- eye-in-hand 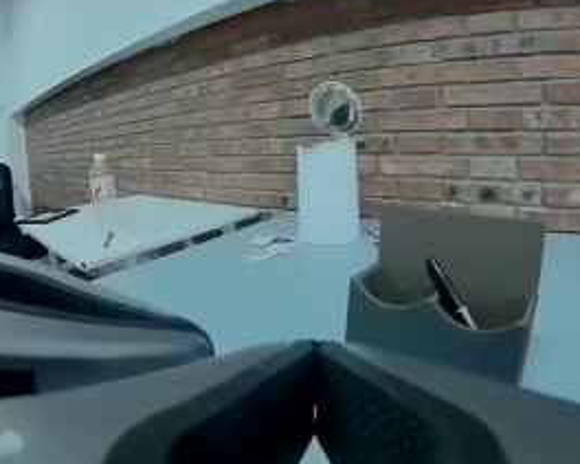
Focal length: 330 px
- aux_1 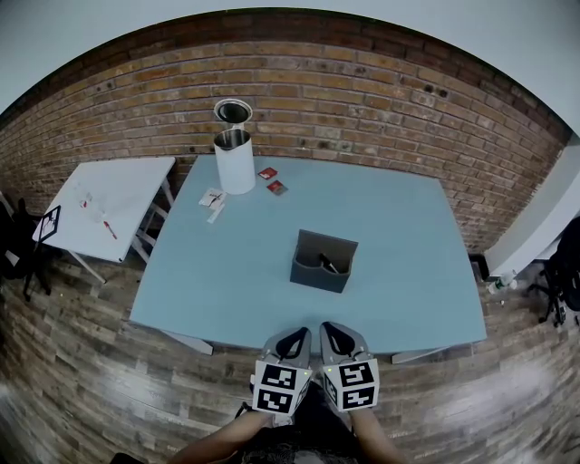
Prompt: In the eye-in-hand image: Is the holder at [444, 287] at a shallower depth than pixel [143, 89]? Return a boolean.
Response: true

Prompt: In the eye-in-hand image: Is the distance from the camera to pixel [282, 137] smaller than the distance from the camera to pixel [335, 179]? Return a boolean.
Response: false

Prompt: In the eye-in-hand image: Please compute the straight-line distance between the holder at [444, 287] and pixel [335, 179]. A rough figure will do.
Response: approx. 43 cm

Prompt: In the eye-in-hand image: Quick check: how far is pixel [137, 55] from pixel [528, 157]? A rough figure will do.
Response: approx. 158 cm

